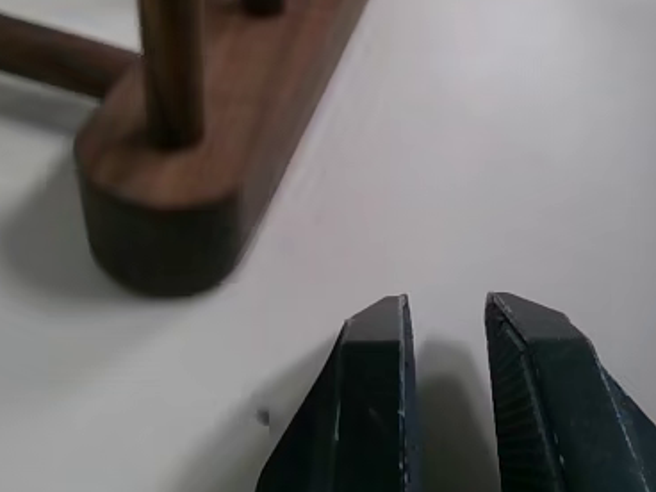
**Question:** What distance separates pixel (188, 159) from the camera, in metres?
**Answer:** 0.097 m.

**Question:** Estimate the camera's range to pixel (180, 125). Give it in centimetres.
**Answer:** 9.6 cm.

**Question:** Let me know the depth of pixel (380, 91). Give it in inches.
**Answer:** 5.7 in.

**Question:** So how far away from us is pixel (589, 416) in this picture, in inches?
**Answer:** 2.7 in.

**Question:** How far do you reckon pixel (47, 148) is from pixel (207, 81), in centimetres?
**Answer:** 3.3 cm.

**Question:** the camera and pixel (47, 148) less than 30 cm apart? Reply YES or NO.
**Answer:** YES.

